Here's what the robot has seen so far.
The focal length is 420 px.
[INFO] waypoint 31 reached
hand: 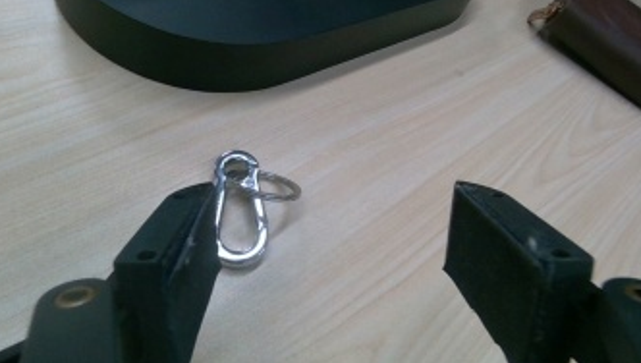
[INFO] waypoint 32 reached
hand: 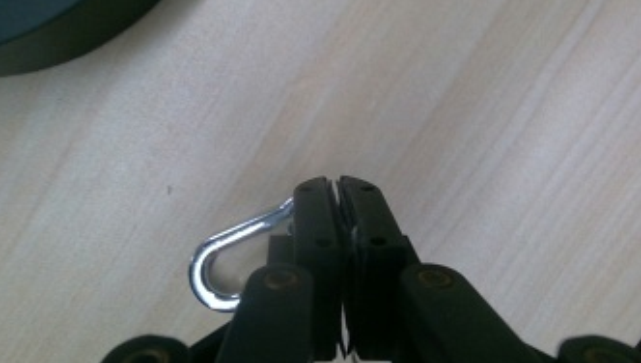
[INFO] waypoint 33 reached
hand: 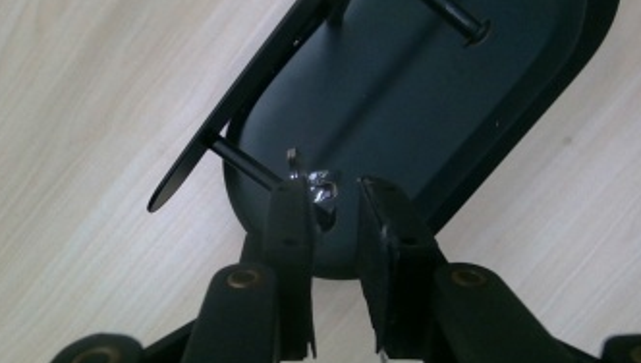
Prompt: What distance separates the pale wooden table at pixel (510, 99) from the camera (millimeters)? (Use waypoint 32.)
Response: 134 mm

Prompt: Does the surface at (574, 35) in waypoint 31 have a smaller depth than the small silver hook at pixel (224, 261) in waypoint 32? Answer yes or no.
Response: No

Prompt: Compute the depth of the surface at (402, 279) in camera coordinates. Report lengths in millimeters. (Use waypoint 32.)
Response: 73 mm

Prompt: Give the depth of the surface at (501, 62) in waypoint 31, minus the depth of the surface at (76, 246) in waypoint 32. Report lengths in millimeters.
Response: 170 mm

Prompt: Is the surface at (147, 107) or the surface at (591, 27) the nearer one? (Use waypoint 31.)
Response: The surface at (147, 107)

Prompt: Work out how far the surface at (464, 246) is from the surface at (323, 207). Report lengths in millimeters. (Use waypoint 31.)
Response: 89 mm

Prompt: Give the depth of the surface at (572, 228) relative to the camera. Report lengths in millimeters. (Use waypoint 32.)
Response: 142 mm

